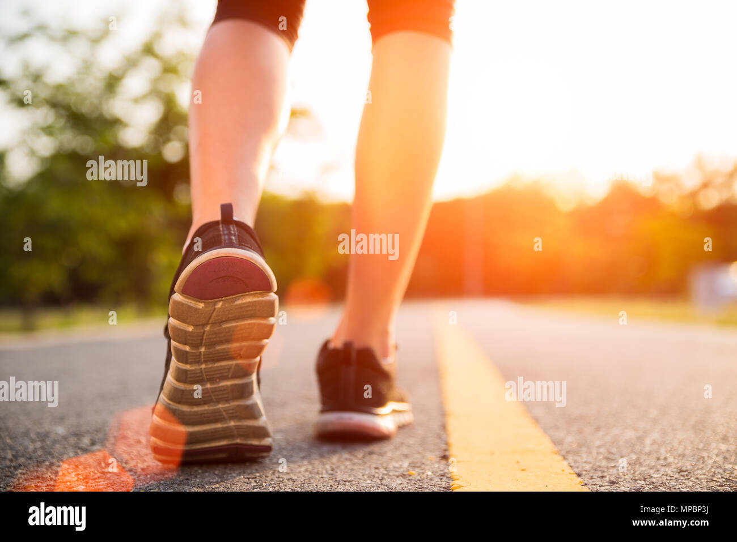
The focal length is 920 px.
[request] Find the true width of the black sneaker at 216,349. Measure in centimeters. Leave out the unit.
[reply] 9.1
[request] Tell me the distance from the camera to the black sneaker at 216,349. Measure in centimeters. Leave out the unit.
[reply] 89.5
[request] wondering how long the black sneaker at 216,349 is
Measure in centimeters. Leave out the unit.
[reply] 25.0
